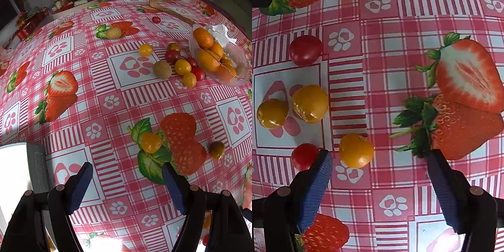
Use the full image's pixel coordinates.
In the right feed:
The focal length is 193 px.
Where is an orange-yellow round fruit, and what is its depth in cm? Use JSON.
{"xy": [356, 150], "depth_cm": 11.2}
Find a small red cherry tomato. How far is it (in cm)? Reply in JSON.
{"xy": [304, 156], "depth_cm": 11.6}
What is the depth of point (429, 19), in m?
0.130
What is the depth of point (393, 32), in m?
0.131
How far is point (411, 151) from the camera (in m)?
0.126
